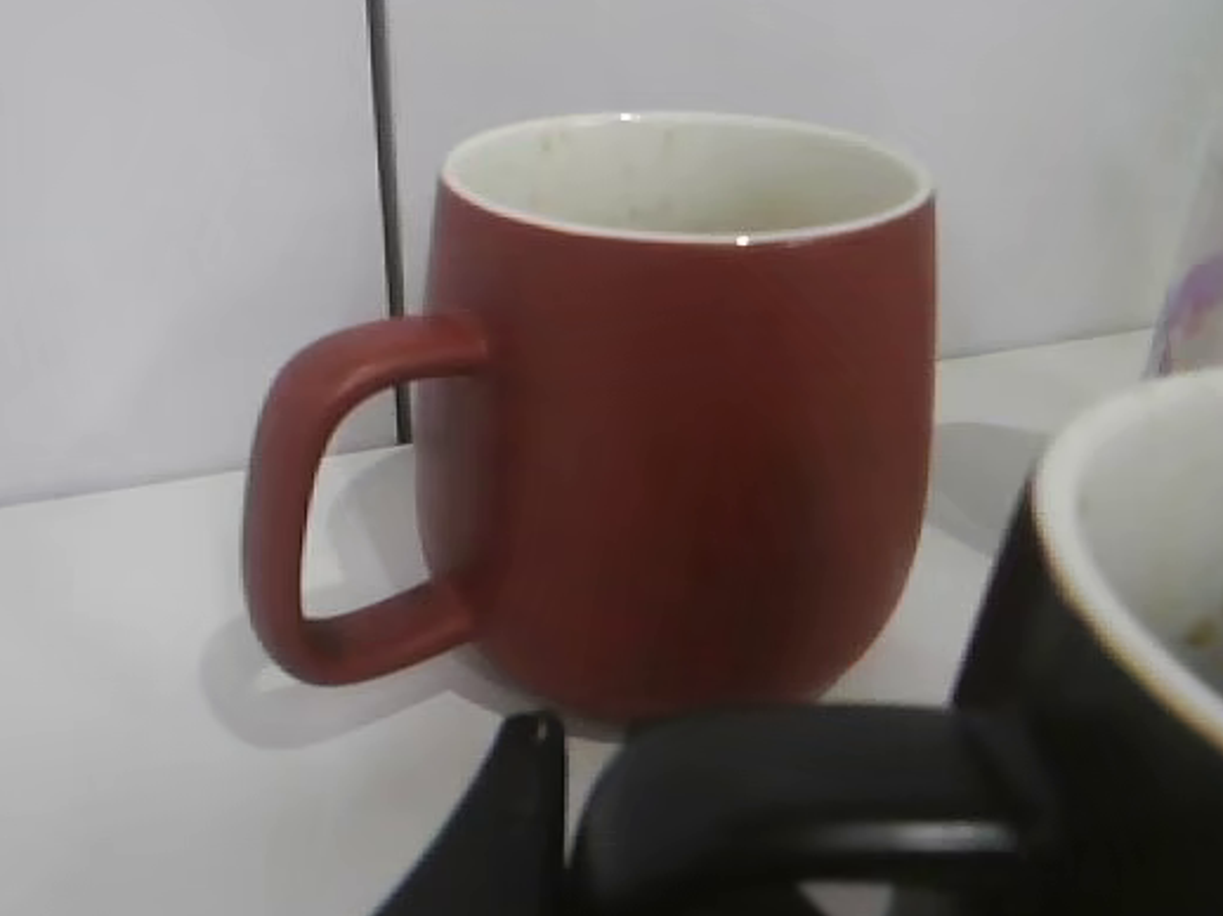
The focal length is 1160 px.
Operator: Does the cup at (666, 352) have a width larger than 20 cm?
Robot: Nope.
Operator: What's the depth of the cup at (666, 352) in this frame in cm?
Robot: About 15.8 cm.
